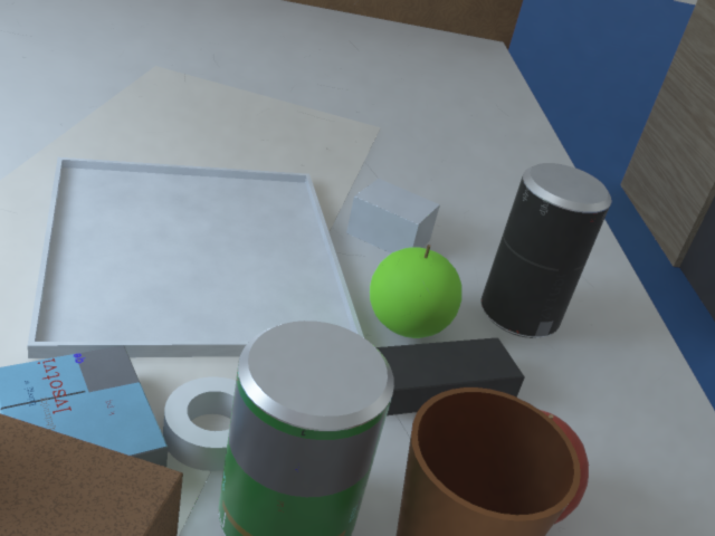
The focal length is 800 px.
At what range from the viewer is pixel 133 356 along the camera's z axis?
0.518 meters

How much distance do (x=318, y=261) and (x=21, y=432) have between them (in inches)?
12.34

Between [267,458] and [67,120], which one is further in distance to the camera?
[67,120]

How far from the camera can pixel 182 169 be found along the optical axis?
2.319 ft

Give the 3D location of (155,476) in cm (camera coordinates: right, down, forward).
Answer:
(-8.7, 9.0, 35.1)

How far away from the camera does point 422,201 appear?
2.243 feet

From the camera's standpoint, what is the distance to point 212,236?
0.641 m

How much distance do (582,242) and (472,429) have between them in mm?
212

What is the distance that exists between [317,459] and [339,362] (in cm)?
4.7

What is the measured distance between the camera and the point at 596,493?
0.494 meters

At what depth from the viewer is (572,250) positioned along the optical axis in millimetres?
564

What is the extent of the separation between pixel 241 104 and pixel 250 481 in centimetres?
55.6

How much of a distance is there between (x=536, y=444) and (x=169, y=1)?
88.6 cm

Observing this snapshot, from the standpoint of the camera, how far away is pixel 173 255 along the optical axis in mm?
611

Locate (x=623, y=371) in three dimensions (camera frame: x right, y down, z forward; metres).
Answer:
(0.203, 0.079, 0.601)

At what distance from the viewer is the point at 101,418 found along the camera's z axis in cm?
43.9

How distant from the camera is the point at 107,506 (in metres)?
0.334

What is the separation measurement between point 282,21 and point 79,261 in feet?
2.057

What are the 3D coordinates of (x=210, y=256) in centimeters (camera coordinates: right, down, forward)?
(-11.1, -0.9, 61.8)
